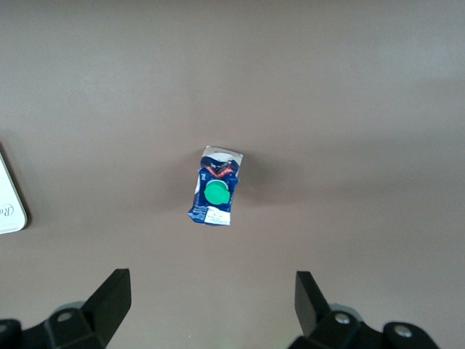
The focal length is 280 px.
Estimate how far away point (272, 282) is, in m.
0.642
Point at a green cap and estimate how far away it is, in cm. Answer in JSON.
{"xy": [216, 193], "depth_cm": 38.4}
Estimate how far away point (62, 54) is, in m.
0.534
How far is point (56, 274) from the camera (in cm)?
66.2
